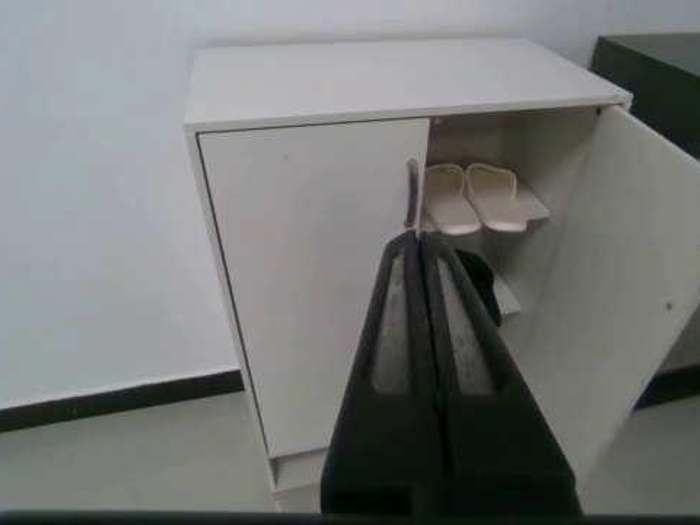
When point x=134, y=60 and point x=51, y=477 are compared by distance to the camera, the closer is point x=134, y=60.
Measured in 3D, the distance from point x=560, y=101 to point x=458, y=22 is 27.5 cm.
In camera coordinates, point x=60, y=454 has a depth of 98.4 cm.
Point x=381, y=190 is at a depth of 52.3 cm.
